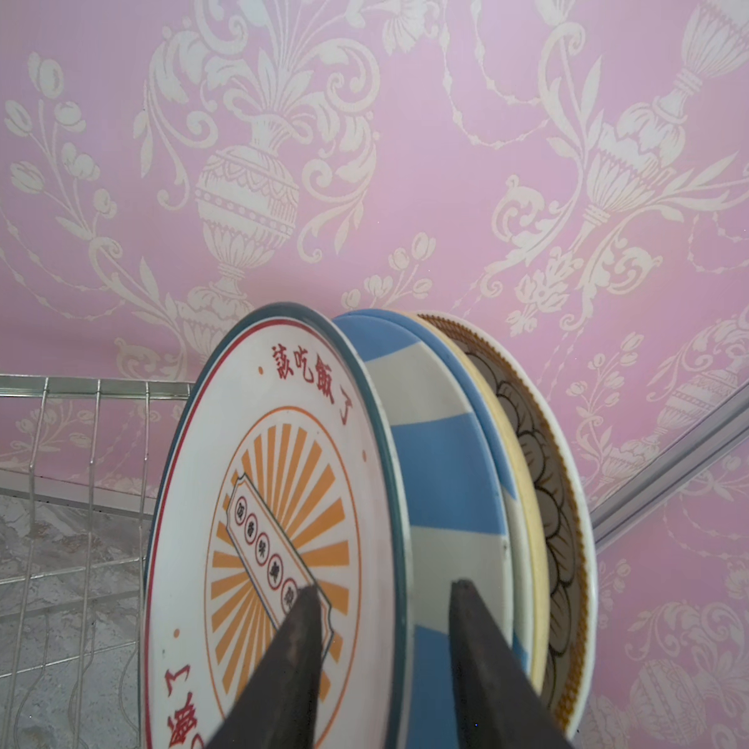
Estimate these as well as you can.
Projected onto the approach axis, the distance from the fingertips to the blue-white striped plate at (445,459) comes to 52 mm.
Compared with the jaws, the blue-white striped plate at (445,459) is off to the right.
